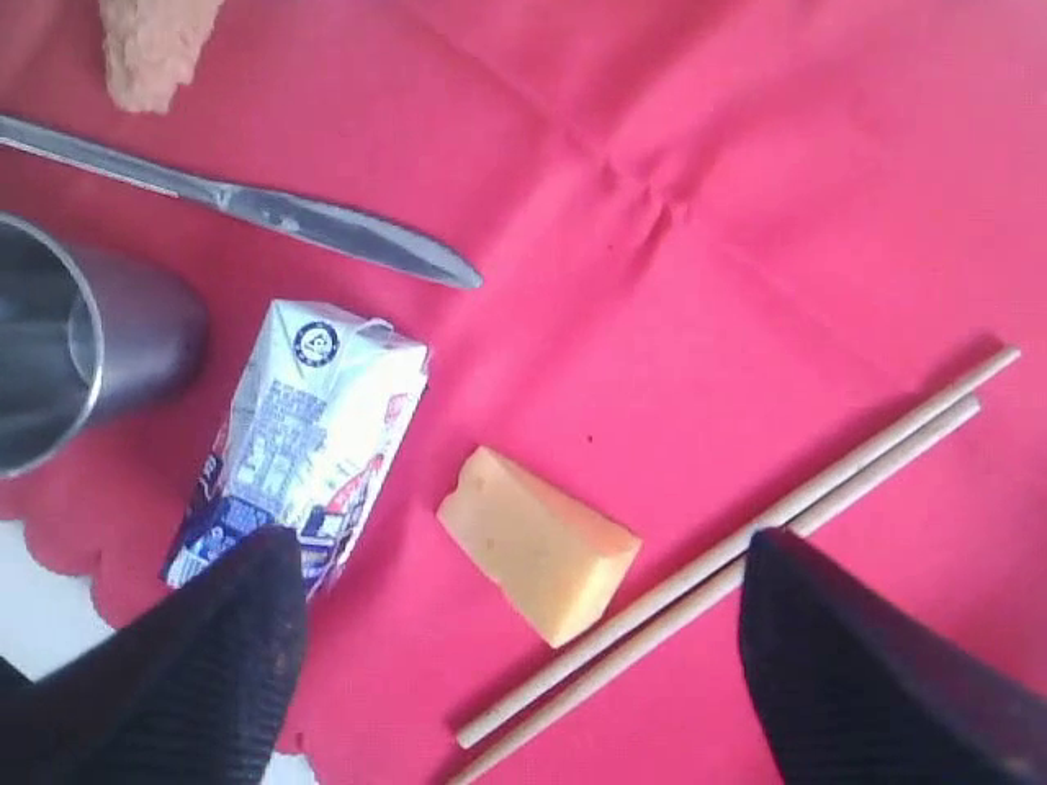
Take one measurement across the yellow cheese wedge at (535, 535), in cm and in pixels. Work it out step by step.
Physical size ≈ 3.8 cm
Edges: (504, 589), (560, 493)
Size in pixels = √((560 - 504)² + (589 - 493)²) = 111 px
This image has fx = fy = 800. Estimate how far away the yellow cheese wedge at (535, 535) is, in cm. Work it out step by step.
Depth = focal length × physical size / size in pixels = 800 × 3.8 / 111 = 27.4 cm
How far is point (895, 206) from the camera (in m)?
0.272
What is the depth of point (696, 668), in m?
0.290
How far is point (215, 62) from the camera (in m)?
0.296
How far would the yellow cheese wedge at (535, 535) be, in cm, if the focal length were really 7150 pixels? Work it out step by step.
Depth = focal length × physical size / size in pixels = 7150 × 3.8 / 111 = 244.8 cm
